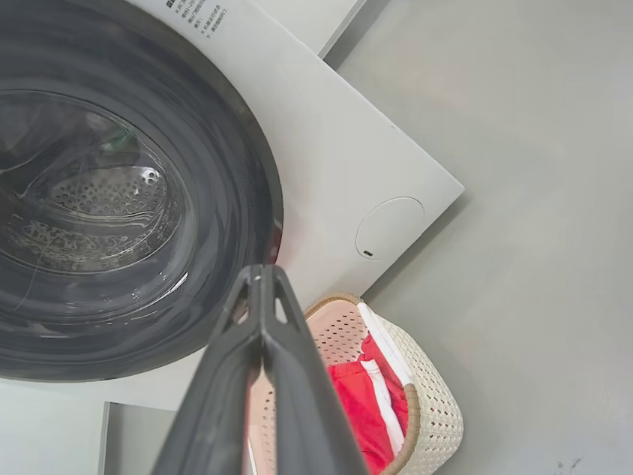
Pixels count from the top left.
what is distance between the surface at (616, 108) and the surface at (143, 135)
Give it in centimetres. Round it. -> 57 cm
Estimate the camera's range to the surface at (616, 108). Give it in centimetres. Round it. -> 50 cm
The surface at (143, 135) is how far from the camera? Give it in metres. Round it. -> 0.39 m
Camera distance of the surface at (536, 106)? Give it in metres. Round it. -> 0.59 m
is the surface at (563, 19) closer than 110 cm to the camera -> yes
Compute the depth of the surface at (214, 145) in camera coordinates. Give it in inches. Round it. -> 15 in
